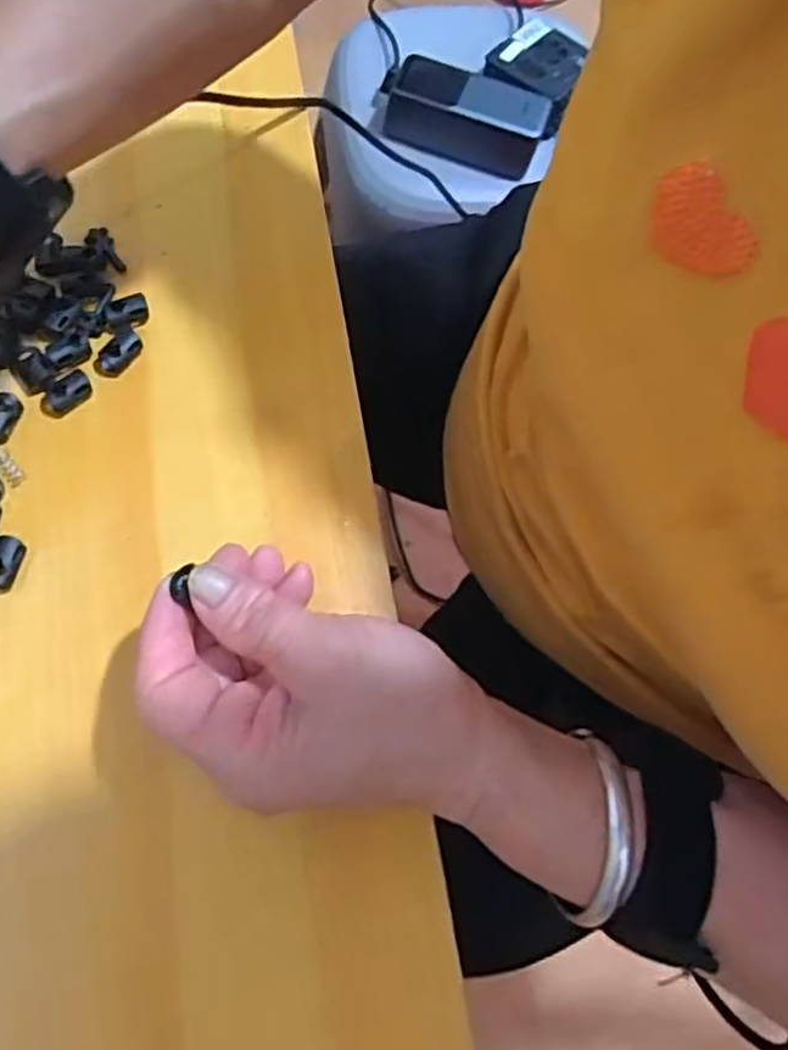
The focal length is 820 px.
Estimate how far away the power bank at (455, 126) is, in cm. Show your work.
Endpoints: (382, 86), (542, 141)
Real size ≈ 14.5 cm
Size in the image = √((542 - 382)² + (141 - 86)²) = 169 px
Depth = focal length · real size / size in the image = 820 · 14.5 / 169 = 70.4 cm
